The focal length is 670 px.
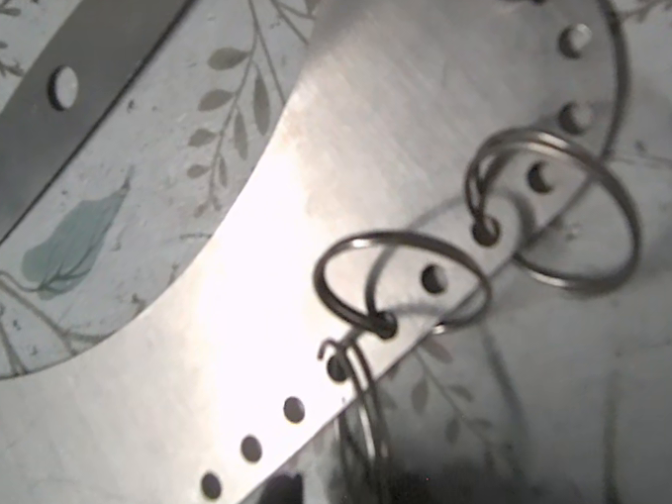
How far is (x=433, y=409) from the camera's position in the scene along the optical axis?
0.335ft

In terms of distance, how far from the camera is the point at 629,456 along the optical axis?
9.2cm

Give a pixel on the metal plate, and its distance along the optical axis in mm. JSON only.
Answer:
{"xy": [149, 376], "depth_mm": 122}

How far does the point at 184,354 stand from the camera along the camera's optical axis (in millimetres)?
119

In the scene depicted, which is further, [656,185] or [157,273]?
[157,273]

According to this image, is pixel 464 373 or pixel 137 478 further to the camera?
pixel 137 478

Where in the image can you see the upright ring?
(360, 438)

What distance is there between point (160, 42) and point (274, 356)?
0.055m

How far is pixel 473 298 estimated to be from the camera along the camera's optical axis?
0.320 ft

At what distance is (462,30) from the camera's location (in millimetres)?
94

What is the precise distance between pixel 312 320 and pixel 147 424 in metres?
0.037

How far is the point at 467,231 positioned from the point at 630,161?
24mm

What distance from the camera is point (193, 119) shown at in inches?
4.52

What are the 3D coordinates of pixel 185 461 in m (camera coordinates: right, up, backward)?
(-0.025, -0.032, -0.121)

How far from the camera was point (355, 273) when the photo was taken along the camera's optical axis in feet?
0.343

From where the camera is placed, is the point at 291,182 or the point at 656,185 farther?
the point at 291,182

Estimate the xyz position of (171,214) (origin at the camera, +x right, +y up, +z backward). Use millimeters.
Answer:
(-29, 7, -118)

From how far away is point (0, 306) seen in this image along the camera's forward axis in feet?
0.450

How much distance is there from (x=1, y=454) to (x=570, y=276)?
0.113 m
